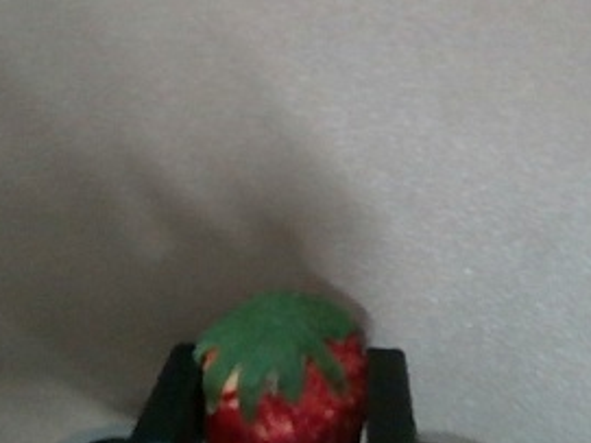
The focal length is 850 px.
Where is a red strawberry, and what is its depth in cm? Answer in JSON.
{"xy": [282, 361], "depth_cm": 13.7}
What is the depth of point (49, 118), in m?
0.138
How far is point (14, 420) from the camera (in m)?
0.145
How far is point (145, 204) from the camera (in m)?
0.144
